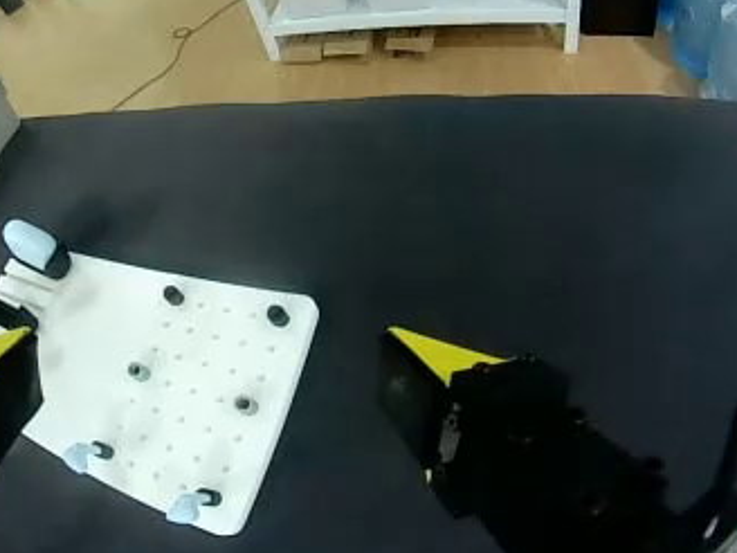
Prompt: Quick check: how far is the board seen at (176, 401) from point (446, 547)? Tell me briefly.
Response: Straight line: 7.3 in.

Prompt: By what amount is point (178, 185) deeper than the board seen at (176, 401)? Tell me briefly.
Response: Around 4.0 in deeper.

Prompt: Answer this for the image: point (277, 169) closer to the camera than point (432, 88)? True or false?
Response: true

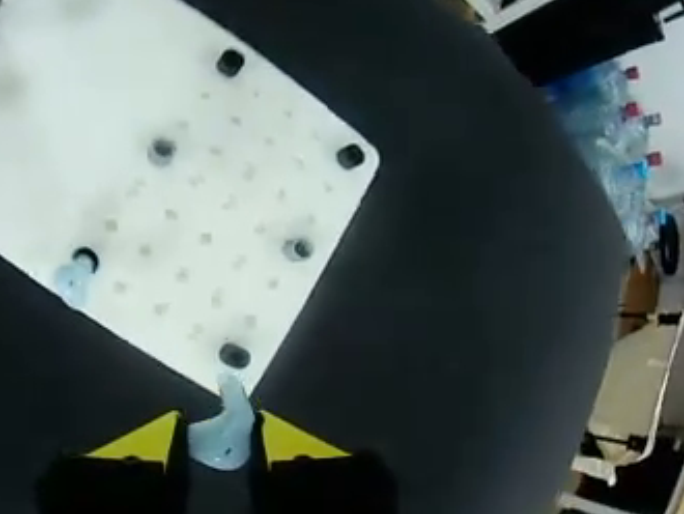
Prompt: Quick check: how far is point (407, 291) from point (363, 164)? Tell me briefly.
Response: Straight line: 3.1 in.

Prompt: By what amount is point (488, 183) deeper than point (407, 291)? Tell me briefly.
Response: Around 1.9 in deeper.

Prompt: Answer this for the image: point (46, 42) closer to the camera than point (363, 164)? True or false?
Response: true

